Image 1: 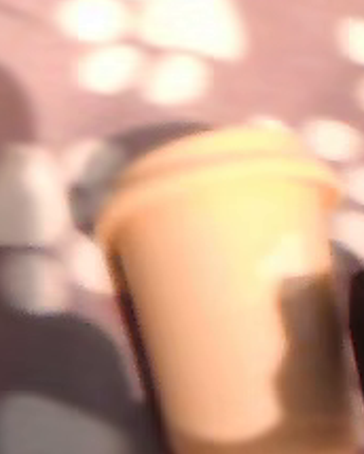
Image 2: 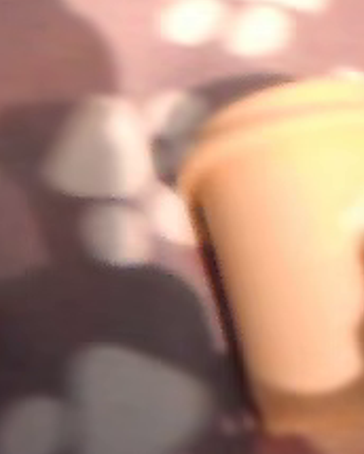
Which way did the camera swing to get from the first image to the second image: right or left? Left
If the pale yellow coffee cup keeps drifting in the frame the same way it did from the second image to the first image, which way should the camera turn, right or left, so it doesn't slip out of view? Left
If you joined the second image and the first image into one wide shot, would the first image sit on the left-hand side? No
